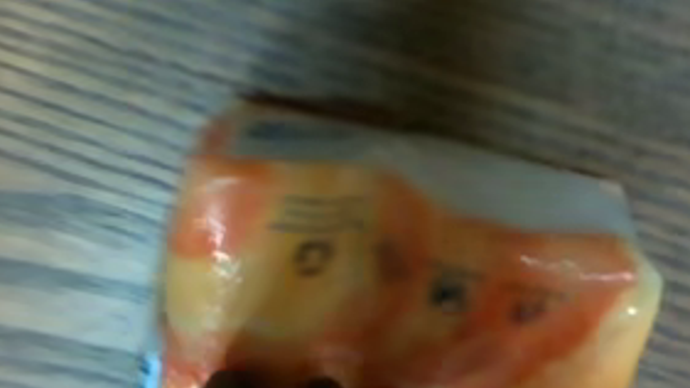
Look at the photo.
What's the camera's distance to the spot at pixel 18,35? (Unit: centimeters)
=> Looks like 11 centimeters.
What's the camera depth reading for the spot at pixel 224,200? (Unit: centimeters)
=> The spot at pixel 224,200 sits about 9 centimeters away.
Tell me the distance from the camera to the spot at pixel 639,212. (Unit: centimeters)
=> 11 centimeters or so.
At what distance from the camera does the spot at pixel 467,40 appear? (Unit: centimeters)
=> Maybe 10 centimeters.
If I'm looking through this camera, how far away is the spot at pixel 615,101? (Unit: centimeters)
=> 10 centimeters, roughly.
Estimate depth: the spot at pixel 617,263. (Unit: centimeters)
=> It's 9 centimeters away.
